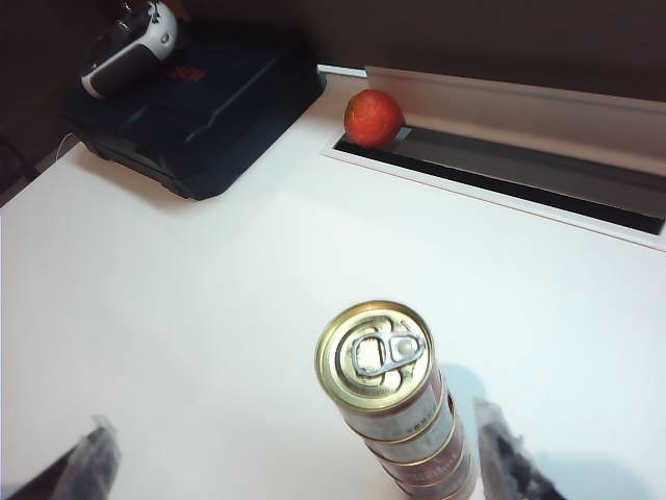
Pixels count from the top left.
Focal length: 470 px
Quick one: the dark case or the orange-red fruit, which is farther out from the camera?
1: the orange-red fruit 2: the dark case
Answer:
2
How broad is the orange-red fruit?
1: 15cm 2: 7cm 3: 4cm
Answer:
2
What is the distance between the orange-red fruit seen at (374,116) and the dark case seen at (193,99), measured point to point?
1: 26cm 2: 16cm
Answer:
1
